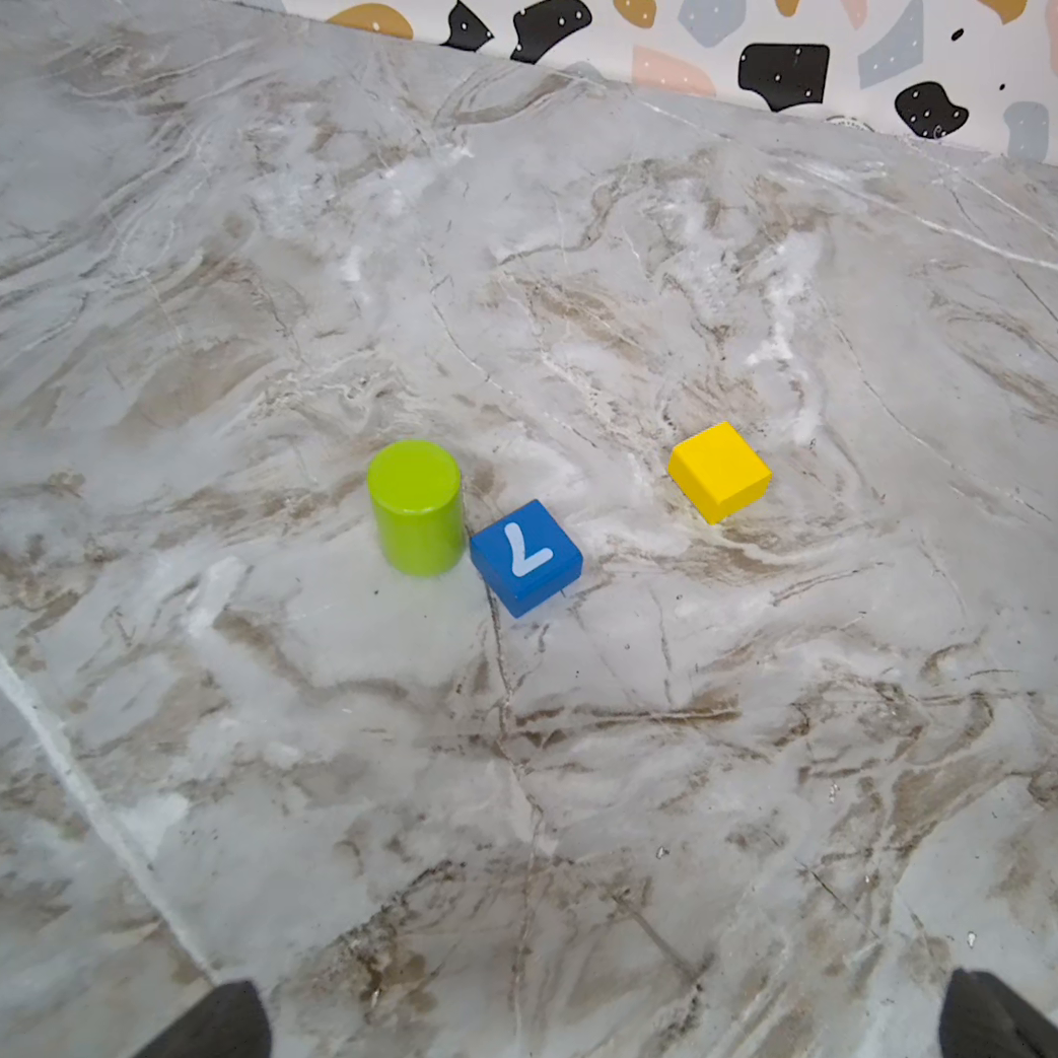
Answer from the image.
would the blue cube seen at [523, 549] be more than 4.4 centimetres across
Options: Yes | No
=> No
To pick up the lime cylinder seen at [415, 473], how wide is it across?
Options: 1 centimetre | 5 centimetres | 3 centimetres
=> 3 centimetres
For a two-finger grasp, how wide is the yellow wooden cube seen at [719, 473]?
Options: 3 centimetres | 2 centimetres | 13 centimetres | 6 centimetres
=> 3 centimetres
